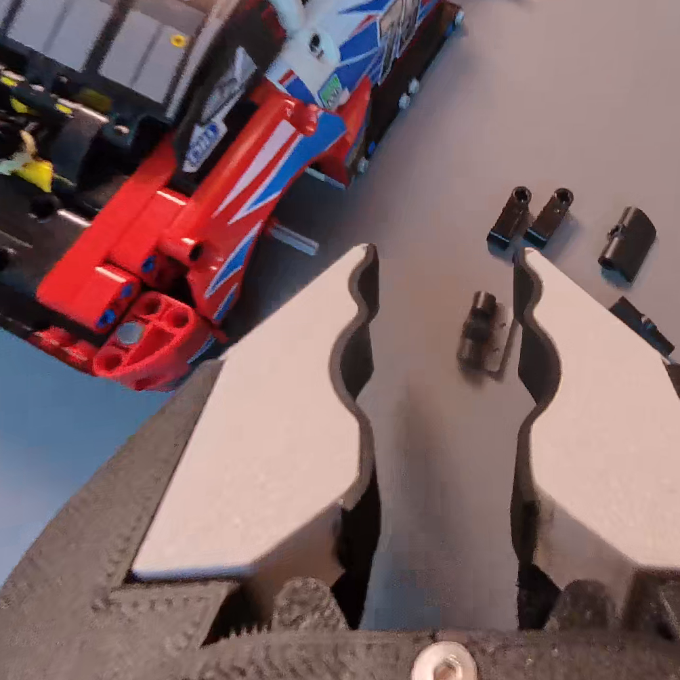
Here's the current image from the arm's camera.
Checking: how far is point <267, 288> from my camera right now? [m] Answer: 0.189
Checking: how far is point <131, 425> from my camera right now? [m] Answer: 0.181
Checking: how far is point <440, 48> from my camera right now? [m] Answer: 0.206
Checking: how far is point <242, 302> from my camera right now? [m] Answer: 0.188
Checking: how far is point <136, 265> from my camera right now? [m] Answer: 0.144
Checking: how far is point <608, 462> from my camera right now? [m] Answer: 0.071
Depth reading at point <223, 347>? [m] Answer: 0.183
